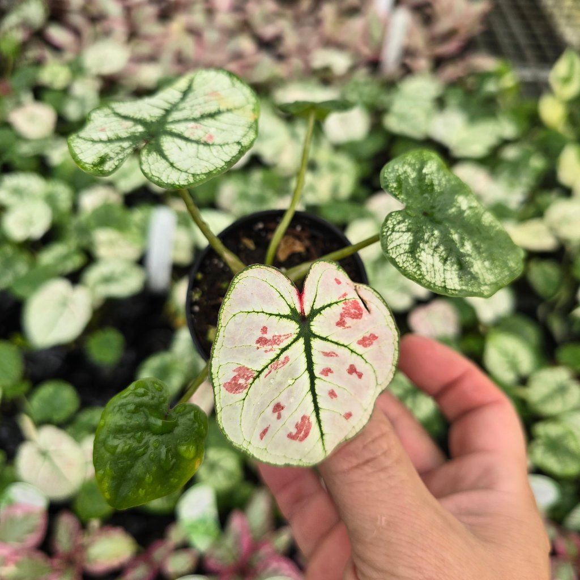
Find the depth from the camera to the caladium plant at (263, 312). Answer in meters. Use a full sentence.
Relative to the camera, the caladium plant at (263, 312) sits at a depth of 0.178 meters.
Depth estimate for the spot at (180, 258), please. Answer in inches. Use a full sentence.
The camera is separated from the spot at (180, 258) by 12.4 inches.
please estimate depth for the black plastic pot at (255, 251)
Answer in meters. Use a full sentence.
Along the camera's viewing axis, the black plastic pot at (255, 251) is 0.247 meters out.
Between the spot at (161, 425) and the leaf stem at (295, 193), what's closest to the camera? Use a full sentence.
Looking at the spot at (161, 425) and the leaf stem at (295, 193), the camera sits closer to the spot at (161, 425).
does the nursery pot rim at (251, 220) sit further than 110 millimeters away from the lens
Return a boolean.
true
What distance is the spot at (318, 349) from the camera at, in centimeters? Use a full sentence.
In camera coordinates, the spot at (318, 349) has a depth of 17.8 centimeters.
